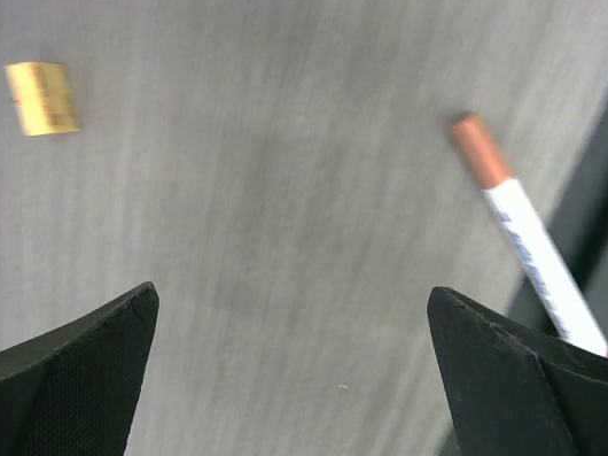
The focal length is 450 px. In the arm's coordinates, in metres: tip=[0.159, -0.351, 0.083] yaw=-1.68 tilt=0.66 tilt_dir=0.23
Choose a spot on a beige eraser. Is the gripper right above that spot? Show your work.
Beige eraser: pixel (39, 85)
Spot straight below the gripper: (334, 240)
Error right in the image: about -0.135 m
Error up in the image: about 0.071 m
Image right, in the arm's axes = (cos(yaw), sin(yaw)) = (cos(-1.68), sin(-1.68)) = (-0.109, -0.994)
Image up, in the arm's axes = (-sin(yaw), cos(yaw)) = (0.994, -0.109)
Move = error right * image right + error up * image up = -0.135 * (-0.109, -0.994) + 0.071 * (0.994, -0.109) = (0.085, 0.126) m
New position = tip + move = (0.159, -0.351) + (0.085, 0.126) = (0.244, -0.225) m
Length of the move = sqrt(0.085^2 + 0.126^2) = 0.152 m
Lined up (within 0.02 m)? 0.152 >= 0.02, so no
